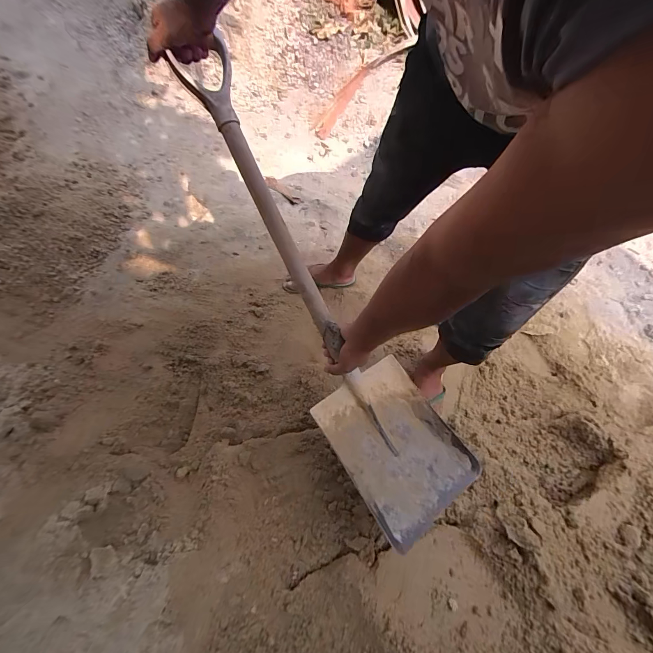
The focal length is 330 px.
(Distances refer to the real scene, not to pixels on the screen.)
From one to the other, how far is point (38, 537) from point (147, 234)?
1.003 meters

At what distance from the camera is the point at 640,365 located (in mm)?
1144

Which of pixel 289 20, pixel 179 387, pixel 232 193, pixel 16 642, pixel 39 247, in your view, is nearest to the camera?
pixel 16 642

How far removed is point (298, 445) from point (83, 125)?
6.461 feet

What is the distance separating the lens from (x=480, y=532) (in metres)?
0.669

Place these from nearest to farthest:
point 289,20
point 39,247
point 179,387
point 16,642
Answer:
point 16,642 < point 179,387 < point 39,247 < point 289,20

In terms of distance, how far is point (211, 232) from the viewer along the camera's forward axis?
1.289 meters

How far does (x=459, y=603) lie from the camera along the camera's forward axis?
0.620 meters

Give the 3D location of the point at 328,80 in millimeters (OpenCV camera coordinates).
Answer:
(10, -1296, 1715)

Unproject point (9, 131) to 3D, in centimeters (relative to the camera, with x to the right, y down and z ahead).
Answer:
(-162.6, -100.2, 166.9)

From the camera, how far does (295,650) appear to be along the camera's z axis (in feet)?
1.911

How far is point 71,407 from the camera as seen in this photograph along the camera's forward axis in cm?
87.4

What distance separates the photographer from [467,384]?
3.485 feet

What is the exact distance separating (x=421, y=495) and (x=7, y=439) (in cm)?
98.2

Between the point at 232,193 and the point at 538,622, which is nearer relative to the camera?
the point at 538,622

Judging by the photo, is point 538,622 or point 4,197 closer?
point 538,622

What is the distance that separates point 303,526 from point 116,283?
38.65 inches

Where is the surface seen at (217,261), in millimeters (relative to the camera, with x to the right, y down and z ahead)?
(-406, -243, 1216)

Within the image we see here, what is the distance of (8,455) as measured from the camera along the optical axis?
76.5 centimetres

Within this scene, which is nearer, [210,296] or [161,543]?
[161,543]

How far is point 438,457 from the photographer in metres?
0.672

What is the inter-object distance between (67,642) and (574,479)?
45.57 inches

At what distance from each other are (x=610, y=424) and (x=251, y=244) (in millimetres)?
1348
